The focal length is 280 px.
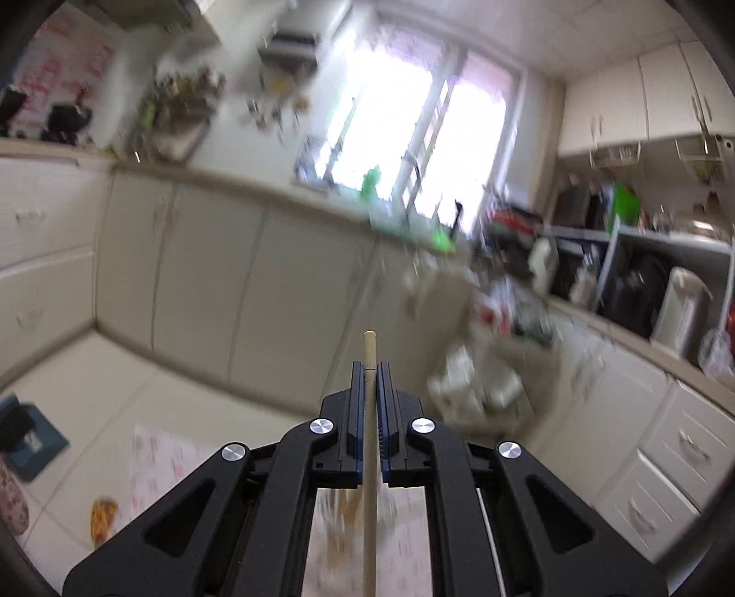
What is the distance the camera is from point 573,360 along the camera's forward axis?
2.602 feet

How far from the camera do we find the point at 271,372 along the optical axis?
98.3cm

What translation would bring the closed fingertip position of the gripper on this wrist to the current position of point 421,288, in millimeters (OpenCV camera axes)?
(170, -65, 711)

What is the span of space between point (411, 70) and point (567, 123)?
1.060 metres

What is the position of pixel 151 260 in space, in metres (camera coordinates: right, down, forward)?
(-0.796, -0.142, 0.827)

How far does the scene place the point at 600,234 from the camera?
2.966ft

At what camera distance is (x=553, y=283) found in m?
1.152

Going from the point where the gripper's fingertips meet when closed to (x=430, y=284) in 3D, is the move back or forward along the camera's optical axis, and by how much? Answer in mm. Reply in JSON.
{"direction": "forward", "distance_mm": 682}

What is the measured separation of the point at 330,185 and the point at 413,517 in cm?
144.0

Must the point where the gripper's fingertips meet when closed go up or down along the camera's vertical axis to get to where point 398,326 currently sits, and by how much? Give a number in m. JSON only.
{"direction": "down", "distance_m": 0.061}

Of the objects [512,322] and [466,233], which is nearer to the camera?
[512,322]

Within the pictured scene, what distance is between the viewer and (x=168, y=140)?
1.050 metres

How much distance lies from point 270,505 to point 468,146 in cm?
183.8

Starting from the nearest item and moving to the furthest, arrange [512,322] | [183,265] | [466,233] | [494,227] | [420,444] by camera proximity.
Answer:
1. [420,444]
2. [512,322]
3. [183,265]
4. [494,227]
5. [466,233]

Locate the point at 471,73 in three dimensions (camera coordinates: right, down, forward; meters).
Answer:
(0.705, -1.502, 1.345)

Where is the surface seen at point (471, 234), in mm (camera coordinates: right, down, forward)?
(622, -378, 1554)

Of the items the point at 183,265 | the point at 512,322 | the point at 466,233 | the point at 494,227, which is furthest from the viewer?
the point at 466,233

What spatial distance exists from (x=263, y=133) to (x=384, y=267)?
102.0cm

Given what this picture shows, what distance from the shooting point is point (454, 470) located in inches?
2.34

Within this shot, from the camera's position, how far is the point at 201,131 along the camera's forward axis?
3.735 feet

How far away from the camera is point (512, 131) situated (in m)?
1.371

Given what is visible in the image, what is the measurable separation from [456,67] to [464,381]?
185.8cm

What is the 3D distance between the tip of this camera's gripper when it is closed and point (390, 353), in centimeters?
87.5

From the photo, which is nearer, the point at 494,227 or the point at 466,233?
the point at 494,227

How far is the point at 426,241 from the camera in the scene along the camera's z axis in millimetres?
911

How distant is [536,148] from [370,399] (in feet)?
6.276

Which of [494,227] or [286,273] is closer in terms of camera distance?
[286,273]
